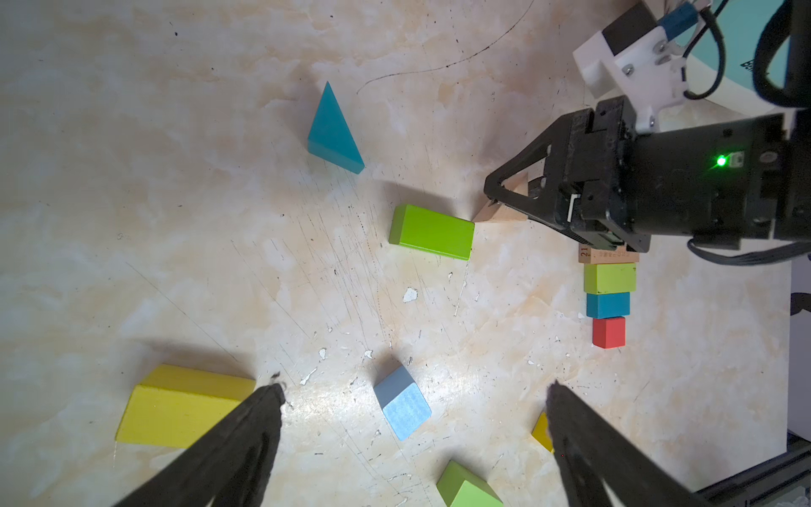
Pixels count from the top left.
**what move, relative to the hand itself, reaches the teal wedge
Answer in centimeters. Return JSON. Positive means left and up and forward.**
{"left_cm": 4.9, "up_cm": 6.5, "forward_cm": 13.7}

**How far should you strafe to line up with the green brick, in centimeters? Return JSON. Count left as positive.**
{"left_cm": -1.8}

**Please estimate how far the green brick lies ahead of the gripper tips along its pointing axis. Answer in centimeters. Return JSON.**
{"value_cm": 13.1}

